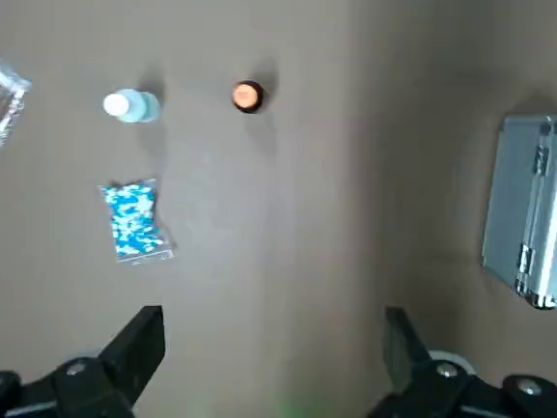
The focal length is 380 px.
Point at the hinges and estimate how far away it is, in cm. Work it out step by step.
Position in the image: (541, 161)
Edge pixels: (538, 174), (543, 146)
Span in pixels = √((543 − 538)² + (174 − 146)²) = 28 px
Actual span ≈ 3.7 cm
Distance = focal length × actual span / span in pixels = 380 × 3.7 / 28 = 50.2 cm
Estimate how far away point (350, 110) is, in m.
0.585
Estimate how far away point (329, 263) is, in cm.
63.3
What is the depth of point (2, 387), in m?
0.090
